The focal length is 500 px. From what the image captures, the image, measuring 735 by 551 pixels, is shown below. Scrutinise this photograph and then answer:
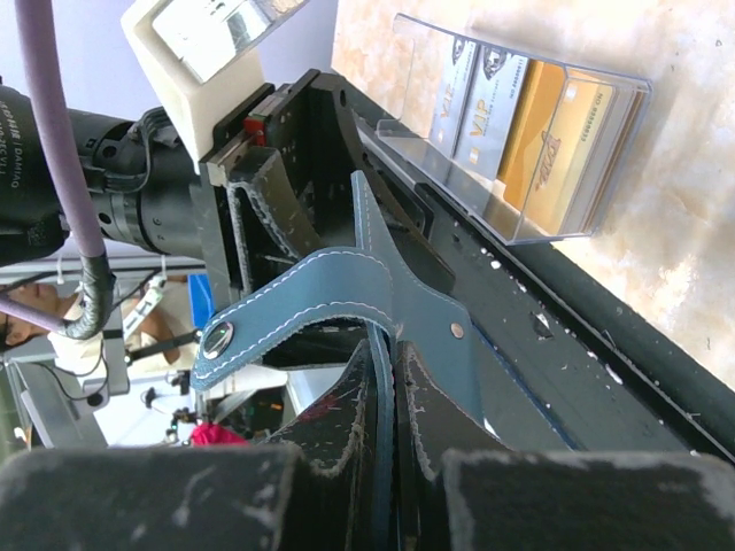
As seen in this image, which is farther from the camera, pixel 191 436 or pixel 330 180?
pixel 191 436

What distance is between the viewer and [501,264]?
0.374 m

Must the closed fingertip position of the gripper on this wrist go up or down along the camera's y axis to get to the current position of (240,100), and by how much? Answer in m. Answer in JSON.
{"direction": "up", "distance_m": 0.088}

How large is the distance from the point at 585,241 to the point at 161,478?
0.985 feet

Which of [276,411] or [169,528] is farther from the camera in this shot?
[276,411]

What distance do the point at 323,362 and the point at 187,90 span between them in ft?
0.397

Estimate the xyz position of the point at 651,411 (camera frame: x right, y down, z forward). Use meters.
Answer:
(0.155, 0.074, 0.258)

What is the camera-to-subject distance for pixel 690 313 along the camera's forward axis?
234 millimetres

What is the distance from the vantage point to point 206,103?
17.2cm

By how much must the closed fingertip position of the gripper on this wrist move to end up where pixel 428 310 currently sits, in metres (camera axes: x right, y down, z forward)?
(0.012, -0.010, 0.008)

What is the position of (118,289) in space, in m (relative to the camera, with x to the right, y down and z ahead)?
(-0.389, 0.023, 0.808)

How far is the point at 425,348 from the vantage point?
0.492 feet

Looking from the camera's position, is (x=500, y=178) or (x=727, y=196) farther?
(x=500, y=178)

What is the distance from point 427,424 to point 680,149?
0.227 metres

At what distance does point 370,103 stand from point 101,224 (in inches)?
16.52

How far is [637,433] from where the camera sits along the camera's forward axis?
0.870ft

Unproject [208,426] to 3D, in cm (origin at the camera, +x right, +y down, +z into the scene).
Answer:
(-87.5, 83.6, 280.9)

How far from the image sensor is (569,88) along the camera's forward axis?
263 mm

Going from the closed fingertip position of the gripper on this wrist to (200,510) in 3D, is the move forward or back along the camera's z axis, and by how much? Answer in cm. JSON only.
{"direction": "back", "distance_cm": 11.7}

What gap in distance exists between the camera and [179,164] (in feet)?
0.685

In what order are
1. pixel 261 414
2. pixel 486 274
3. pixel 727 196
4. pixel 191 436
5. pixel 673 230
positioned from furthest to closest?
pixel 261 414, pixel 191 436, pixel 486 274, pixel 673 230, pixel 727 196

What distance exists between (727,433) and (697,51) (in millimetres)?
189

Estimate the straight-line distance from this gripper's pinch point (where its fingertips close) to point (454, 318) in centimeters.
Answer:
2.7

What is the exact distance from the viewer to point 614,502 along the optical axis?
0.030 meters

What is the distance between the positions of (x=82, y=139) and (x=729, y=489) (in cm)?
24.7

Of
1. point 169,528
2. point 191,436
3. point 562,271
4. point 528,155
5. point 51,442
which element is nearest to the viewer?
point 169,528

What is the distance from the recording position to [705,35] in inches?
8.57
